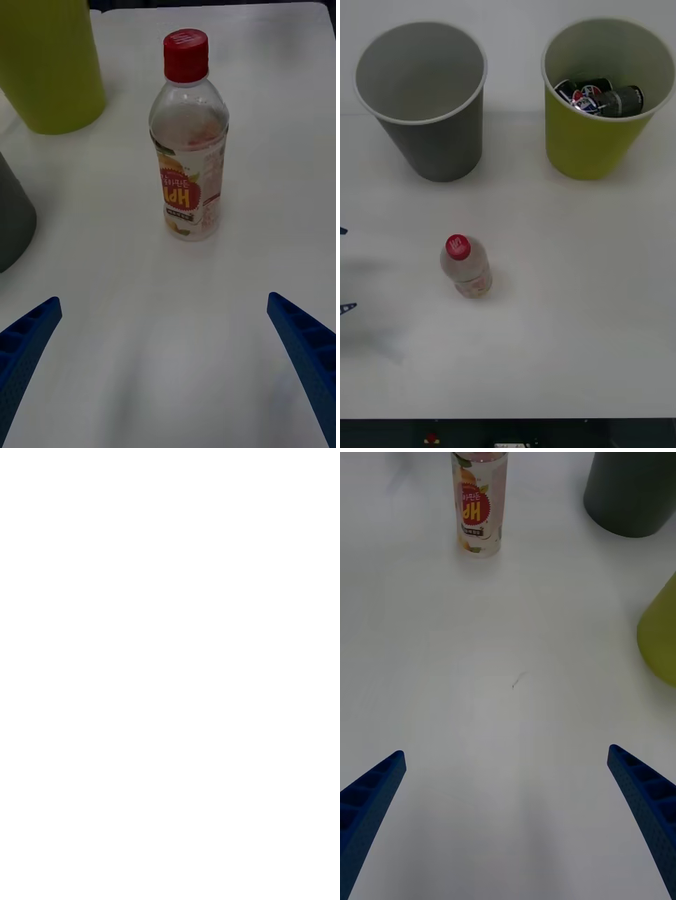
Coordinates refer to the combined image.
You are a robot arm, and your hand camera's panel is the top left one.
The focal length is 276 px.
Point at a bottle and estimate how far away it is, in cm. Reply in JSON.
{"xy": [188, 137], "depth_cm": 21.3}
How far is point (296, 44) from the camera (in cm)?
57.9
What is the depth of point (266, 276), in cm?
29.9
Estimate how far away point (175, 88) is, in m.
0.20
